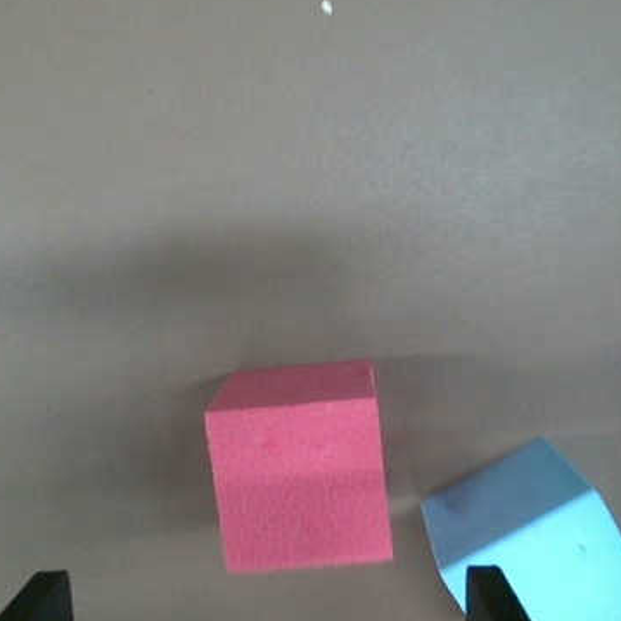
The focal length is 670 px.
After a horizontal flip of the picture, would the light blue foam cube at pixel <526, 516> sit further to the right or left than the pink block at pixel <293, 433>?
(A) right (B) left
B

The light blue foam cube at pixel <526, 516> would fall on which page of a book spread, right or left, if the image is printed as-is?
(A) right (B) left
A

